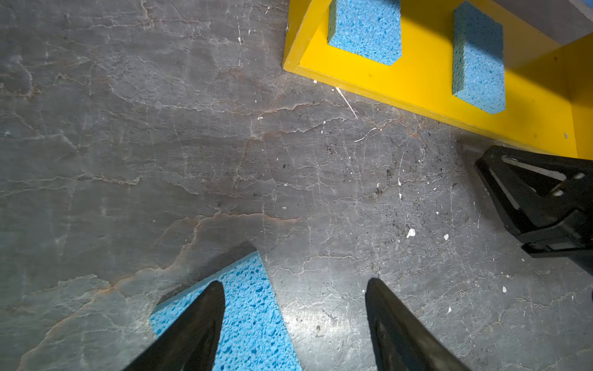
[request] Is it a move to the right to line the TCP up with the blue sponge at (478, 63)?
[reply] Yes.
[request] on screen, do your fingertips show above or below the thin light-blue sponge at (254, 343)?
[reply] Above.
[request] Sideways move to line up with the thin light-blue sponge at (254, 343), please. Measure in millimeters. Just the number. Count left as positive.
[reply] 30
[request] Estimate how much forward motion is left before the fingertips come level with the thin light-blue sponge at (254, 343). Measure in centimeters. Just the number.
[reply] 2.1
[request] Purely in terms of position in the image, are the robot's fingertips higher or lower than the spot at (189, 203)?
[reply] Lower.
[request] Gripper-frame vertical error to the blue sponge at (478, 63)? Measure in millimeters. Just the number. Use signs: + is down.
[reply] -90
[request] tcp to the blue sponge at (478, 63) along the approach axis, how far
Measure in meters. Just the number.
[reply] 0.224
